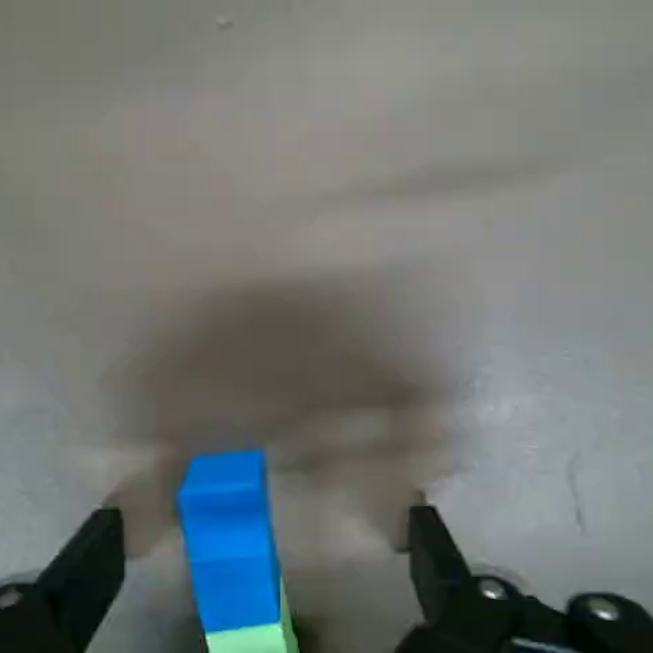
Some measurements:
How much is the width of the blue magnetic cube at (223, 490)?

2.1 cm

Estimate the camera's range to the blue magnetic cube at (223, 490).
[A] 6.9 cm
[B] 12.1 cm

[B]

